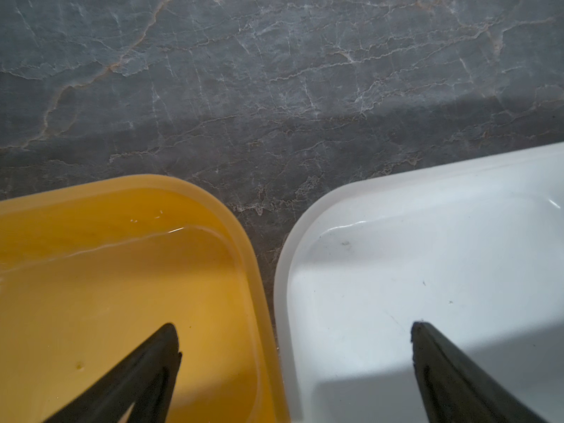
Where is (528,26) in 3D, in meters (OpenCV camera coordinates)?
(0.225, -0.159, 0.202)

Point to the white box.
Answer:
(280,277)

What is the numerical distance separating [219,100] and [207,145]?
0.034 meters

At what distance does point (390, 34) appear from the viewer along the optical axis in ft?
0.637

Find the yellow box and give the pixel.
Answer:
(243, 249)

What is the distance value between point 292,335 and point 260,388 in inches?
1.38

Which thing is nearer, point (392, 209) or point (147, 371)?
point (147, 371)

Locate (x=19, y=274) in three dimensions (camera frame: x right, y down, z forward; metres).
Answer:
(-0.164, 0.037, 0.156)

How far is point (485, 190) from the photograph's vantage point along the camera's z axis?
6.95 inches

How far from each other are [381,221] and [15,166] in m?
0.258

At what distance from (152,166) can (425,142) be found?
0.685ft

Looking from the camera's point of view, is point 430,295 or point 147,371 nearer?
point 147,371

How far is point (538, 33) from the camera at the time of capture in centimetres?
20.1

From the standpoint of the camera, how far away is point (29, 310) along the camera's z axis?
15.5 centimetres

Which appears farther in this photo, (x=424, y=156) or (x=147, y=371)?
(x=424, y=156)

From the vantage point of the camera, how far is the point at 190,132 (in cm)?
17.6

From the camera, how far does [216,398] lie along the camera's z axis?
0.153 metres

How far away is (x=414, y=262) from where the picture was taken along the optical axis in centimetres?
16.9

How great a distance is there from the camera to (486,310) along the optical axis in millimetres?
167
